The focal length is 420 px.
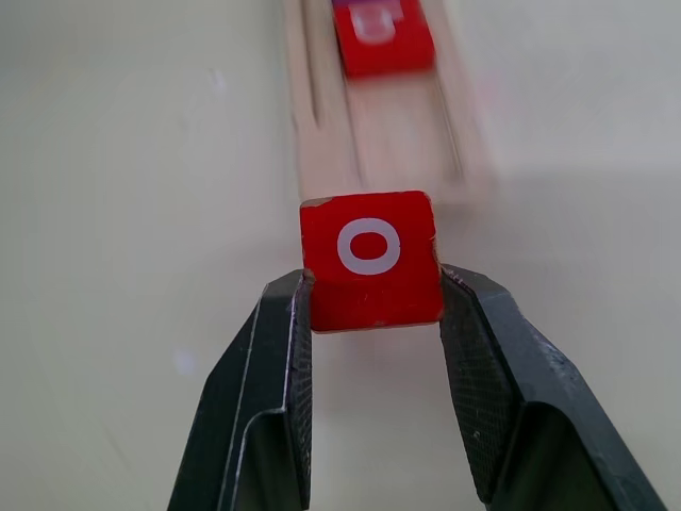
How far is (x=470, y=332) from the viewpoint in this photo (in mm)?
74

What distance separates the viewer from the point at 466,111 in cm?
14.4

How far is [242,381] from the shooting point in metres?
0.063

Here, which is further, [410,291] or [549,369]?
[410,291]

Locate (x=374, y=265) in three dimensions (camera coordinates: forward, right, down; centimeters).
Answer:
(9.9, 0.9, 0.3)

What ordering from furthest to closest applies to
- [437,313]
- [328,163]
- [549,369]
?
1. [328,163]
2. [437,313]
3. [549,369]

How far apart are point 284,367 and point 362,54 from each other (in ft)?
0.381

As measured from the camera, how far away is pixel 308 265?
0.326 ft

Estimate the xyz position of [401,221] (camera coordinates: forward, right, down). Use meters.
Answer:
(0.101, 0.016, -0.008)

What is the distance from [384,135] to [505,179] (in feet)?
0.137

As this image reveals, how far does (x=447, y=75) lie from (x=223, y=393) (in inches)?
5.25

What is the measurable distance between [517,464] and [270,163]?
4.15 inches

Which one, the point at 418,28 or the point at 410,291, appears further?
the point at 418,28

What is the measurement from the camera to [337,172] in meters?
0.133

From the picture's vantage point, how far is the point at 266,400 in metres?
0.060

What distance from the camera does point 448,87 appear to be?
0.482 ft

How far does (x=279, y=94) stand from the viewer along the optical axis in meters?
0.143

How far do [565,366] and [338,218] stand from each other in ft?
0.191

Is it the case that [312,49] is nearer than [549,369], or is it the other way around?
[549,369]

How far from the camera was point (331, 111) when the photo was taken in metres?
0.140

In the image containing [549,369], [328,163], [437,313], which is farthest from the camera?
[328,163]

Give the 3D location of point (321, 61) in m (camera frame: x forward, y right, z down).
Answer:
(0.146, -0.004, -0.067)

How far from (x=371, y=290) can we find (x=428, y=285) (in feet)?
0.043
